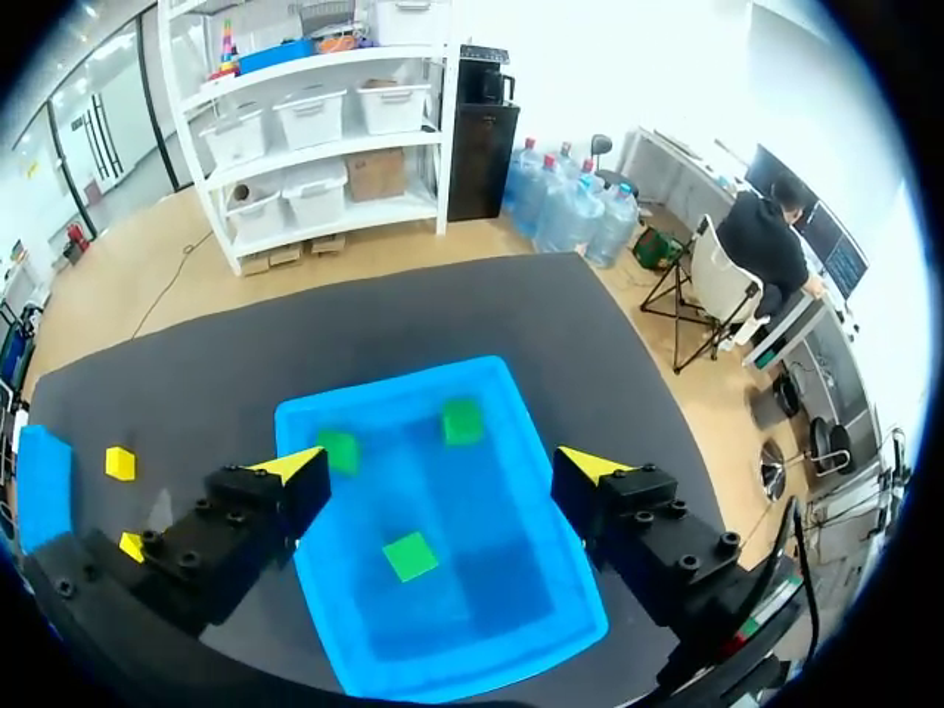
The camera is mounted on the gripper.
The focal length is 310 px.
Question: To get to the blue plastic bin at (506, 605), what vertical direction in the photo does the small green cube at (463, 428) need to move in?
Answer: Down

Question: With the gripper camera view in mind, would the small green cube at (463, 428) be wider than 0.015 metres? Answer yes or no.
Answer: Yes

